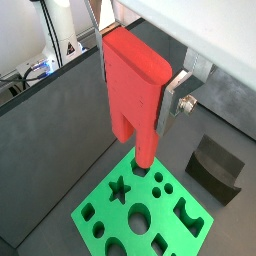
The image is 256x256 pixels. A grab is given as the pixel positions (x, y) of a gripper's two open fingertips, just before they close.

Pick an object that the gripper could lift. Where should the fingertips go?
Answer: [[210, 170], [216, 201]]

